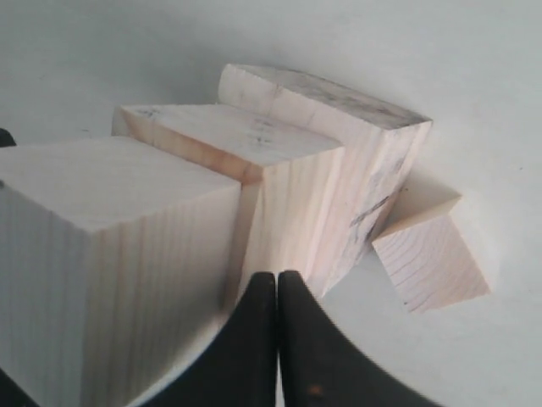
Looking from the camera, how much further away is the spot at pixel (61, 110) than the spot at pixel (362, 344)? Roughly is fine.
I'd say 11 centimetres.
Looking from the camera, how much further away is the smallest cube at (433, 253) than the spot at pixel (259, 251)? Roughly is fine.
I'd say 6 centimetres.
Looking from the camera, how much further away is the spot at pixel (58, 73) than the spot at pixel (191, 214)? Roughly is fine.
I'd say 27 centimetres.
